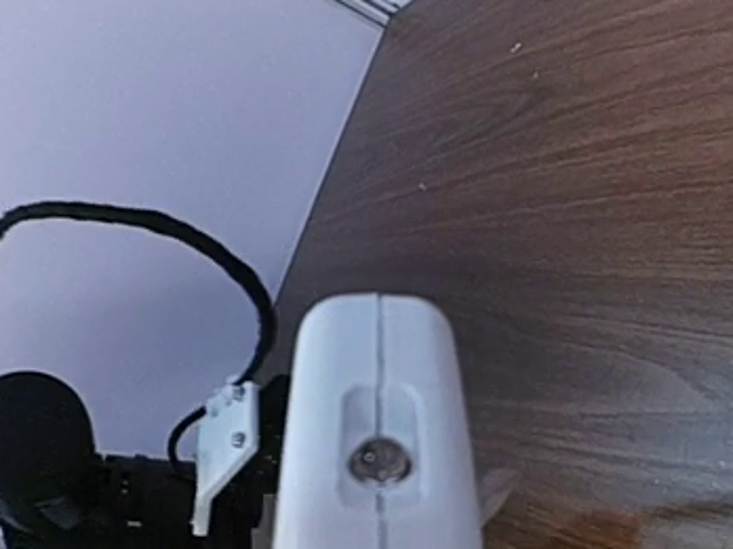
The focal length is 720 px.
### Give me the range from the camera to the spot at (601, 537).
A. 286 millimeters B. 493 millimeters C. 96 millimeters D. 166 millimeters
A.

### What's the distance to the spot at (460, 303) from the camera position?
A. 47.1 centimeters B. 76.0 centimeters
A.

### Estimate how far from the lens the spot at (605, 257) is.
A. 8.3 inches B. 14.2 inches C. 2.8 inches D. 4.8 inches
B.

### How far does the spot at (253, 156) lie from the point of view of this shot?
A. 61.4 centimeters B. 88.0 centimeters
B.

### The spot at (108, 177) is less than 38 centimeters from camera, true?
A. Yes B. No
B.

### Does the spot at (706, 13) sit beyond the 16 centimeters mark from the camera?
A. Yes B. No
A.

